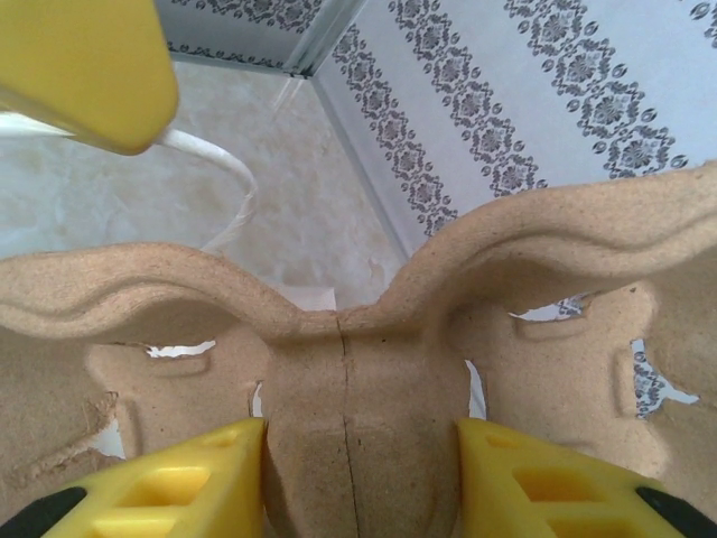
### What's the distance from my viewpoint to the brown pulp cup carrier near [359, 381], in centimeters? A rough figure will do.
8 cm.

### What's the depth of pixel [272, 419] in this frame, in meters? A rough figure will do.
0.09 m.

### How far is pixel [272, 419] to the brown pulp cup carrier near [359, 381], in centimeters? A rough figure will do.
2 cm.

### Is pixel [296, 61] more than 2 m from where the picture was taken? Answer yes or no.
No.

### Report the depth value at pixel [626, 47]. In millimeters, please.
472 mm.

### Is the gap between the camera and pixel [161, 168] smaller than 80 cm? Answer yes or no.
Yes.

